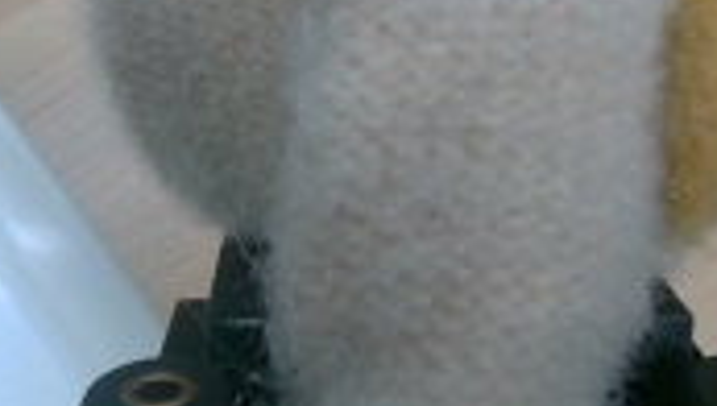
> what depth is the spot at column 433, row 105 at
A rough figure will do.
The spot at column 433, row 105 sits about 3 inches away.
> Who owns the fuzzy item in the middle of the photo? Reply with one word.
Unknown
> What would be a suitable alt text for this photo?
Close-up of fuzzy, pale fabric in front of black mechanical parts, with a light wood-look surface behind.
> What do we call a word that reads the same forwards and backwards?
A word that reads the same in both directions is called a palindrome.
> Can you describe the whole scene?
A pale, fuzzy piece of fabric fills the middle of this blurry close-up, with a greyer fuzzy shape to its left and a mustard-yellow one at the right edge. Black mechanical parts show near the bottom on both sides. Behind them is a light wood-look surface, with something pale blue and shiny at the left.
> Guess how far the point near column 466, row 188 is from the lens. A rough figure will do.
Roughly 3 inches from the viewpoint.
